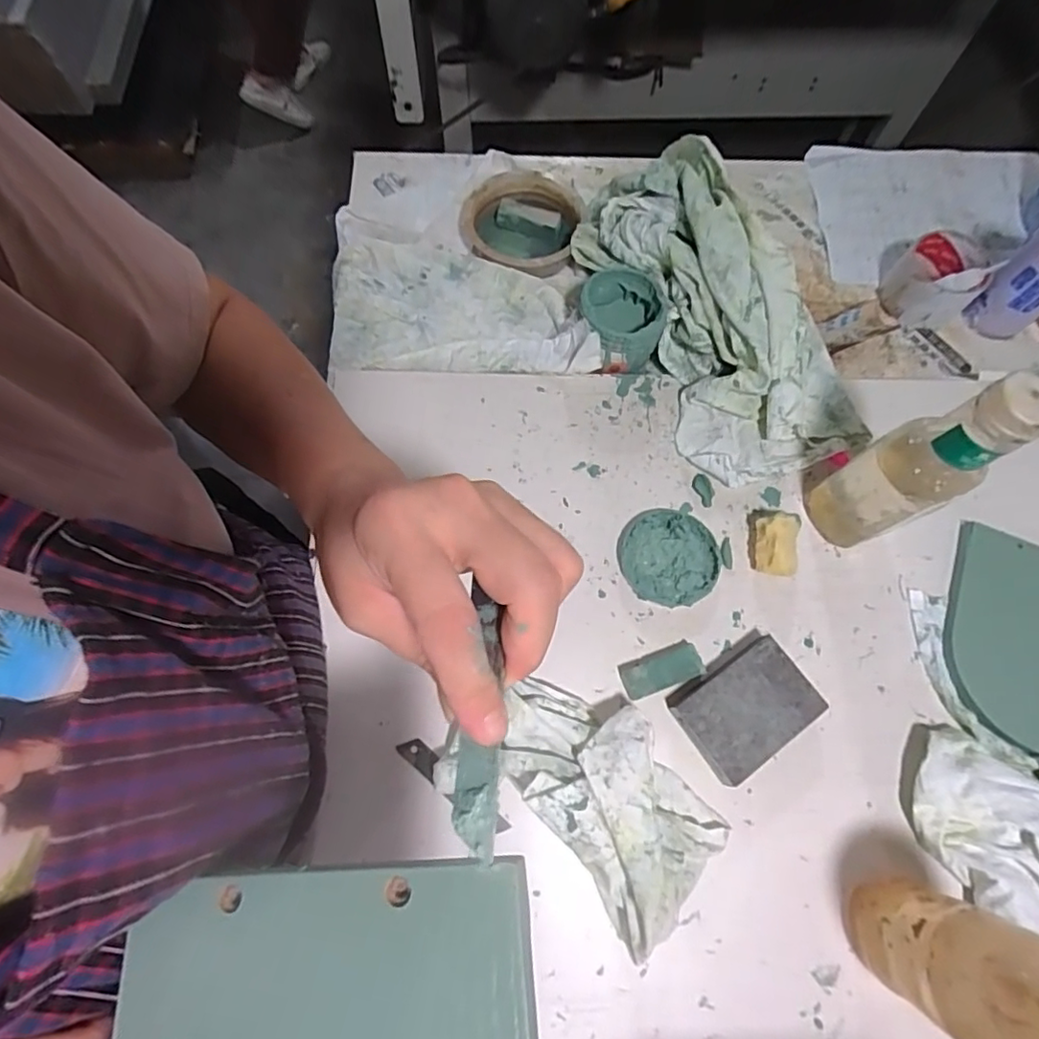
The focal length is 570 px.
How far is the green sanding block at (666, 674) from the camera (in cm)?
45.3
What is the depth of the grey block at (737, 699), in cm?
44.1
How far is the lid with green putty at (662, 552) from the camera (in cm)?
48.5
